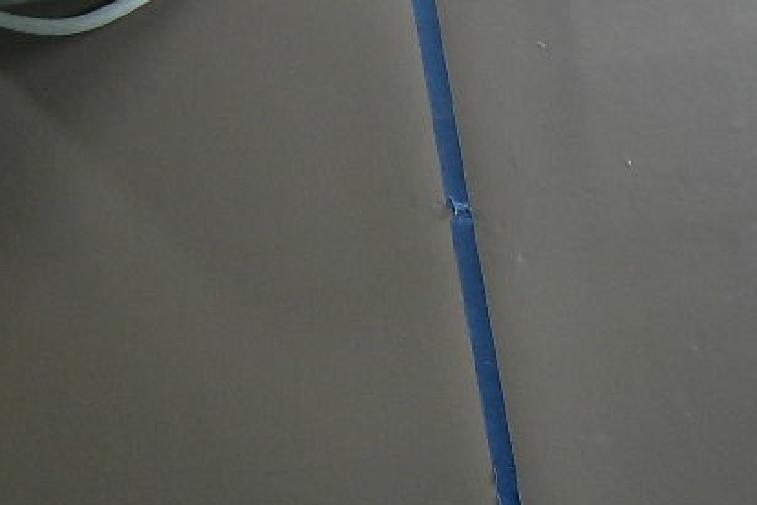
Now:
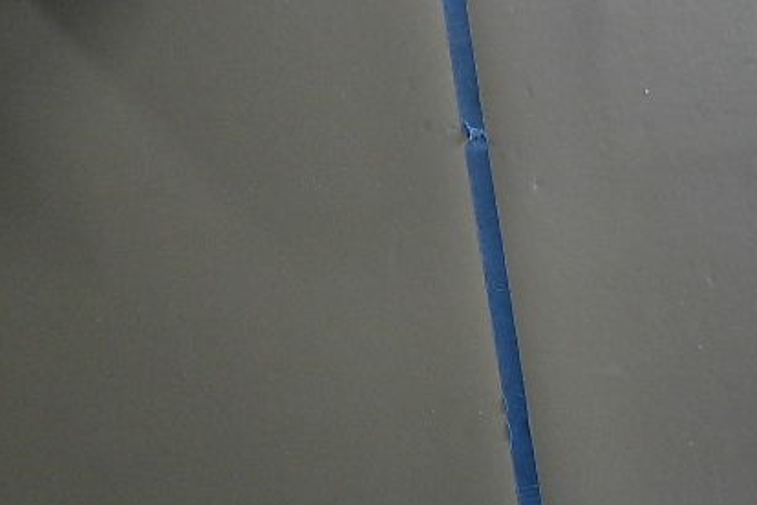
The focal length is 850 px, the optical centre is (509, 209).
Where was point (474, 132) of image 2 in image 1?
[459, 207]
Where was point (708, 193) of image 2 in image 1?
[693, 261]
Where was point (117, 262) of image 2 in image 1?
[105, 344]
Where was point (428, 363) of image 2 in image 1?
[418, 437]
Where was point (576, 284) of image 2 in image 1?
[564, 355]
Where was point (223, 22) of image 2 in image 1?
[208, 103]
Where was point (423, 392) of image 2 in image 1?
[413, 466]
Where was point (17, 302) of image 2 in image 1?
[5, 386]
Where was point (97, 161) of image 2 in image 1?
[84, 244]
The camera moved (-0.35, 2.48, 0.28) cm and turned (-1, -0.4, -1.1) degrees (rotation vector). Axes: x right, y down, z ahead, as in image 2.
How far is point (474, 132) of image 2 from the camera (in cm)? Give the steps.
Match in image 1: (459, 207)
Lens distortion: small
Without the rotation = (459, 207) rotated by (1, 0.4, 1.1) degrees = (465, 191)
Parallax in y = 191 - 132 = 59 px
Pixels from centre = 191 - 209 = -18 px
Depth = (focal length * move down - pixels from centre * move ahead) / parallax = (850 * 2.48 - (-18) * 0.28) / 59 = (2108 - (-5.04)) / 59 = 2113.04 / 59 = 35.8 cm
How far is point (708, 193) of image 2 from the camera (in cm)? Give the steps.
Match in image 1: (693, 261)
Lens distortion: small
Without the rotation = (693, 261) rotated by (1, 0.4, 1.1) degrees = (698, 250)
Parallax in y = 250 - 193 = 57 px
Pixels from centre = 250 - 209 = 41 px
Depth = (focal length * move down - pixels from centre * move ahead) / parallax = (850 * 2.48 - 41 * 0.28) / 57 = (2108 - 11.48) / 57 = 2096.52 / 57 = 36.8 cm
